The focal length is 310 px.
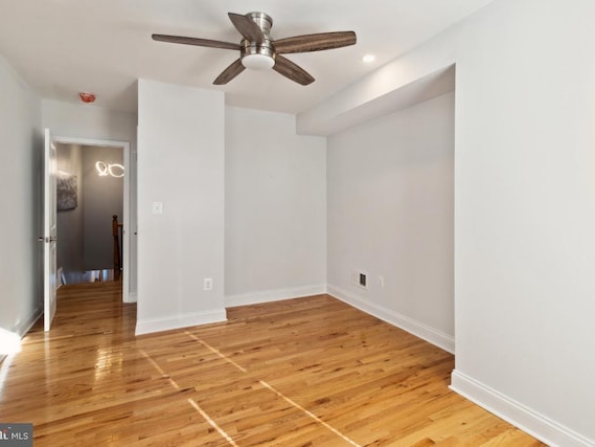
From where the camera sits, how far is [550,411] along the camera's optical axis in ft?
5.63

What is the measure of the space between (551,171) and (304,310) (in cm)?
285

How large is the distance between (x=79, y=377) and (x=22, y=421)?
48 cm

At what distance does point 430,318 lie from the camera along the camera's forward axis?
9.85 feet

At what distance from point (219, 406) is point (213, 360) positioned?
0.64 meters

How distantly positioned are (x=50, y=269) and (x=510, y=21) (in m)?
4.42

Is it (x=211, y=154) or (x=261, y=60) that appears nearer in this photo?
(x=261, y=60)

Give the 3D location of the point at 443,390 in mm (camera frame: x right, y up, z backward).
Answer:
(1018, -1164, -2190)

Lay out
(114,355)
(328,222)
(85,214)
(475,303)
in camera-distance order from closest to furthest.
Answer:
(475,303) → (114,355) → (328,222) → (85,214)

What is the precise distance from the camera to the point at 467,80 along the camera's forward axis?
82.5 inches

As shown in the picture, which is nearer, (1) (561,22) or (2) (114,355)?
(1) (561,22)

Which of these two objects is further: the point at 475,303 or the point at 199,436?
the point at 475,303

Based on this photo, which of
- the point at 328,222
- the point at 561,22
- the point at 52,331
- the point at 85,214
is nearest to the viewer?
the point at 561,22

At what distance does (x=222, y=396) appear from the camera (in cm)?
211

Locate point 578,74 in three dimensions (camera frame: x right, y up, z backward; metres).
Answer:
(1.41, 0.75, -1.59)

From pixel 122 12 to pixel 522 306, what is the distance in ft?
10.0

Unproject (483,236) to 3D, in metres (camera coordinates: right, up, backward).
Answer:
(1.19, -0.08, -2.02)

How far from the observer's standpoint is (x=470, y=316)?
83.2 inches

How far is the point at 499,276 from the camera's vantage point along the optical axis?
1943 mm

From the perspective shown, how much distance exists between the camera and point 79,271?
22.7 ft

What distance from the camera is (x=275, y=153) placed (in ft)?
13.9

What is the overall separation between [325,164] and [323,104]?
1.04 metres

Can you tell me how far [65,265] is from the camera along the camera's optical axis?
628 cm
